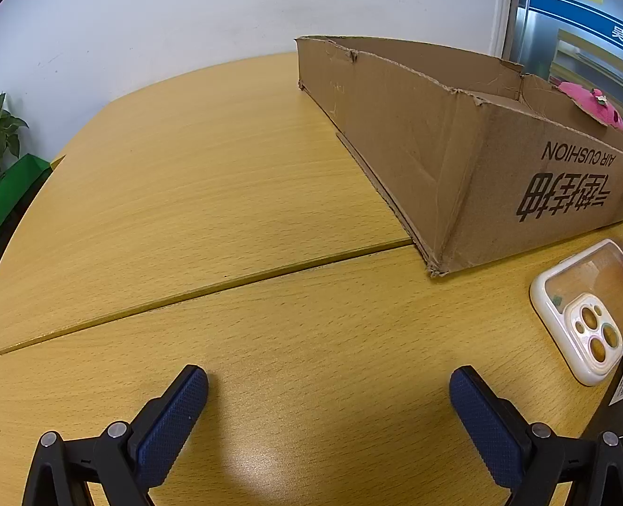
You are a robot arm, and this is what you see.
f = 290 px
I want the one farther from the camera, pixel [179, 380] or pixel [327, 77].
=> Pixel [327, 77]
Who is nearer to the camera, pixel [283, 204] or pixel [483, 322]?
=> Pixel [483, 322]
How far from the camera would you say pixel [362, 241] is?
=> 0.161 m
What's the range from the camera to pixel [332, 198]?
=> 0.188 m
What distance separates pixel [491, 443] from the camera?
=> 0.059 m
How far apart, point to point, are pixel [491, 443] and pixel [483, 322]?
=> 0.074 m
